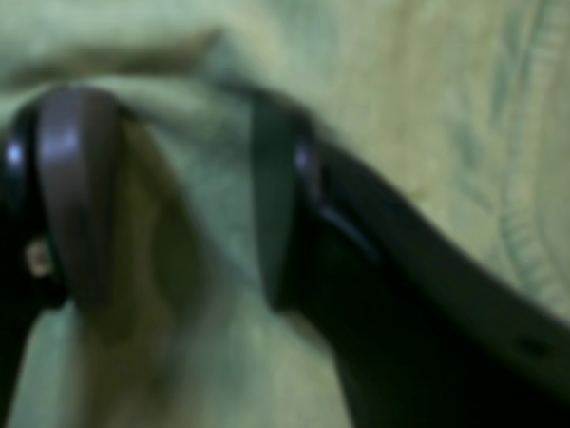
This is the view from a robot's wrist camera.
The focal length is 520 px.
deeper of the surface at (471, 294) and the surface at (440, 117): the surface at (440, 117)
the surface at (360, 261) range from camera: 8.1 centimeters
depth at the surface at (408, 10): 11.5 centimeters
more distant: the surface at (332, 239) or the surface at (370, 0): the surface at (370, 0)
